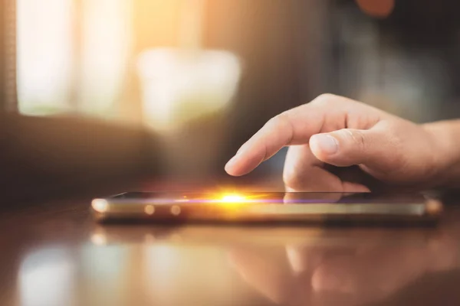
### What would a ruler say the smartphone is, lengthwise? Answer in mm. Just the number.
148

